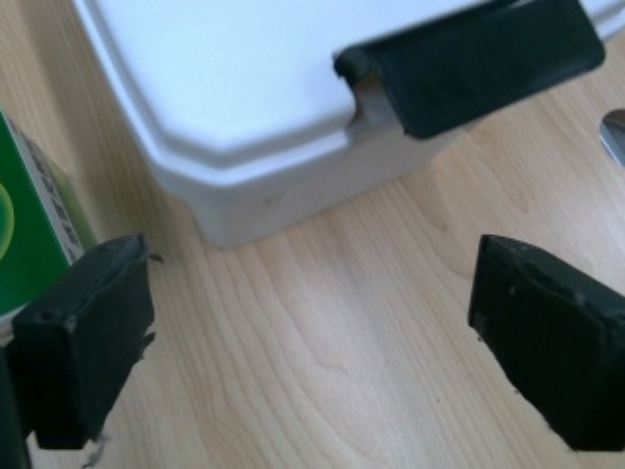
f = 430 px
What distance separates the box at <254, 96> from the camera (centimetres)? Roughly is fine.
11 cm or so.
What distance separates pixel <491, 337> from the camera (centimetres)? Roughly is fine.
9 cm or so.
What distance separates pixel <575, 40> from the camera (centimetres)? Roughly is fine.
12 cm or so.
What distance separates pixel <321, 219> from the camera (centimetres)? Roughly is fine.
26 cm or so.
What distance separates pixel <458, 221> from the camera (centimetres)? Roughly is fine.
27 cm or so.
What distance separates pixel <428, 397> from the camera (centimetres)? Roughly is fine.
24 cm or so.
